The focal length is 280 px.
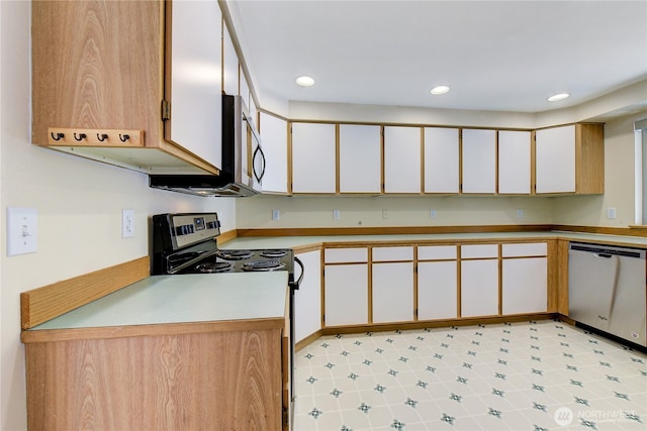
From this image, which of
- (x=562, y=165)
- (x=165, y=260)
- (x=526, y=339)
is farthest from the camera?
(x=562, y=165)

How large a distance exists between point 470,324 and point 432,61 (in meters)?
2.41

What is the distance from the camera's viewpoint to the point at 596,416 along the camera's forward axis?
5.02 feet

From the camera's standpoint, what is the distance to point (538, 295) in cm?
282

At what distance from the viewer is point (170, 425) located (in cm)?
72

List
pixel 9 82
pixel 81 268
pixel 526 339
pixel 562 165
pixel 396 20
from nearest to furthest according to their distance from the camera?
1. pixel 9 82
2. pixel 81 268
3. pixel 396 20
4. pixel 526 339
5. pixel 562 165

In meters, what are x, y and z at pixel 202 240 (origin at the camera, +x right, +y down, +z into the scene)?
(-0.72, 0.15, 1.66)

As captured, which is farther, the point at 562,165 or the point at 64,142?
the point at 562,165

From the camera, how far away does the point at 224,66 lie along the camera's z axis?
1.37 metres

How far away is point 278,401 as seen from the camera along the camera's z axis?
0.76 meters

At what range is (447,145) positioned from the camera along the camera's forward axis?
9.75 ft

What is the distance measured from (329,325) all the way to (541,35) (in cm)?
265

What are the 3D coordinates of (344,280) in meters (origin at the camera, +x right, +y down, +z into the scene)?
(0.19, 0.59, 2.55)

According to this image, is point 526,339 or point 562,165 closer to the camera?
point 526,339

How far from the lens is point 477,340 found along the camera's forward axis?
242cm

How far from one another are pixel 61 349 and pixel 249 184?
0.98 meters

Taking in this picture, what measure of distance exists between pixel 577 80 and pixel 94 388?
11.7 feet

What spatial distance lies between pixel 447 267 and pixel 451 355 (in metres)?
0.81

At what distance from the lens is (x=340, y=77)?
2312 mm

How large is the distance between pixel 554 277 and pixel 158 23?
12.0 feet

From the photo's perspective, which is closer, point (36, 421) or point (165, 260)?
point (36, 421)

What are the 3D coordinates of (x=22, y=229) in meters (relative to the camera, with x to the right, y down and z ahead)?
(-0.73, 0.03, 0.68)

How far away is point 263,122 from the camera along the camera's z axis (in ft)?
8.07
